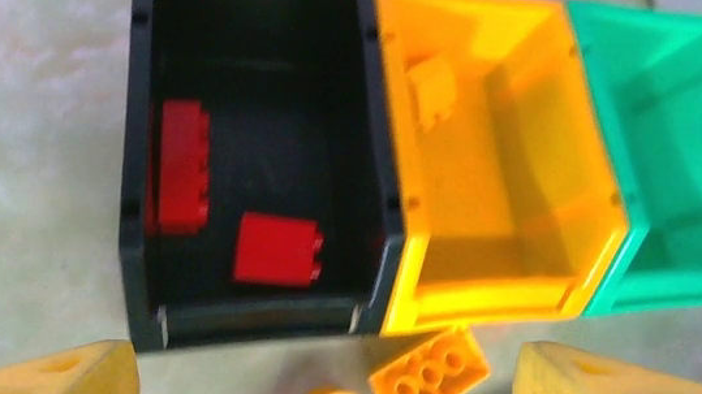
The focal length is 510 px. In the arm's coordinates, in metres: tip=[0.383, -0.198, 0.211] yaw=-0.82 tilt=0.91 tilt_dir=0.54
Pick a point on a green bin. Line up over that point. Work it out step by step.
Green bin: pixel (671, 150)
Going straight down, the gripper lands at: (229, 360)
Error right in the image ≈ 0.291 m
Error up in the image ≈ 0.144 m
Image right, in the arm's axes = (cos(yaw), sin(yaw)) = (cos(-0.82), sin(-0.82)) = (0.682, -0.731)
Image up, in the arm's axes = (-sin(yaw), cos(yaw)) = (0.731, 0.682)
Move = error right * image right + error up * image up = 0.291 * (0.682, -0.731) + 0.144 * (0.731, 0.682) = (0.304, -0.115) m
New position = tip + move = (0.383, -0.198) + (0.304, -0.115) = (0.687, -0.313) m
Distance to move = sqrt(0.304^2 + (-0.115)^2) = 0.325 m
Lined up to begin with (within 0.02 m)? 0.325 >= 0.02, so no
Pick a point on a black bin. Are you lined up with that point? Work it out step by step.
Black bin: pixel (137, 189)
Going straight down, the gripper lands at: (229, 360)
Error right in the image ≈ -0.050 m
Error up in the image ≈ 0.063 m
Image right, in the arm's axes = (cos(yaw), sin(yaw)) = (cos(-0.82), sin(-0.82)) = (0.682, -0.731)
Image up, in the arm's axes = (-sin(yaw), cos(yaw)) = (0.731, 0.682)
Move = error right * image right + error up * image up = -0.050 * (0.682, -0.731) + 0.063 * (0.731, 0.682) = (0.012, 0.080) m
New position = tip + move = (0.383, -0.198) + (0.012, 0.080) = (0.395, -0.118) m
Distance to move = sqrt(0.012^2 + 0.080^2) = 0.081 m
Lined up (within 0.02 m)? 0.081 >= 0.02, so no
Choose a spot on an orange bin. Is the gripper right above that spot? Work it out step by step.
Orange bin: pixel (489, 293)
Going straight down, the gripper lands at: (229, 360)
Error right in the image ≈ 0.128 m
Error up in the image ≈ 0.036 m
Image right, in the arm's axes = (cos(yaw), sin(yaw)) = (cos(-0.82), sin(-0.82)) = (0.682, -0.731)
Image up, in the arm's axes = (-sin(yaw), cos(yaw)) = (0.731, 0.682)
Move = error right * image right + error up * image up = 0.128 * (0.682, -0.731) + 0.036 * (0.731, 0.682) = (0.114, -0.069) m
New position = tip + move = (0.383, -0.198) + (0.114, -0.069) = (0.497, -0.267) m
Distance to move = sqrt(0.114^2 + (-0.069)^2) = 0.133 m
Lined up (within 0.02 m)? 0.133 >= 0.02, so no
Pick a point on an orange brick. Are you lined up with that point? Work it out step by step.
Orange brick: pixel (430, 377)
Going straight down, the gripper lands at: (229, 360)
Error right in the image ≈ 0.106 m
Error up in the image ≈ -0.007 m
Image right, in the arm's axes = (cos(yaw), sin(yaw)) = (cos(-0.82), sin(-0.82)) = (0.682, -0.731)
Image up, in the arm's axes = (-sin(yaw), cos(yaw)) = (0.731, 0.682)
Move = error right * image right + error up * image up = 0.106 * (0.682, -0.731) + (-0.007) * (0.731, 0.682) = (0.067, -0.082) m
New position = tip + move = (0.383, -0.198) + (0.067, -0.082) = (0.450, -0.280) m
Distance to move = sqrt(0.067^2 + (-0.082)^2) = 0.106 m
Lined up (within 0.02 m)? 0.106 >= 0.02, so no
